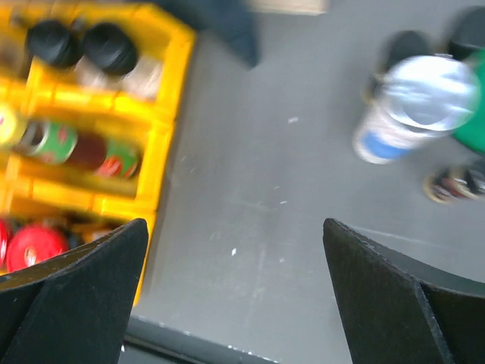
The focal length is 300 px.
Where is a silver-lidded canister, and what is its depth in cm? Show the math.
Position in the image: (428, 96)
Edge pixels: (394, 67), (428, 140)
Apparent size = √((428 - 394)² + (140 - 67)²) = 81 px
Physical size ≈ 6.3 cm
Distance from the camera = focal length × physical size / apparent size = 300 × 6.3 / 81 = 23.3 cm
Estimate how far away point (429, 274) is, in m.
0.078
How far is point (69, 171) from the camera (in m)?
0.441
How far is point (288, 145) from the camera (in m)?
0.384
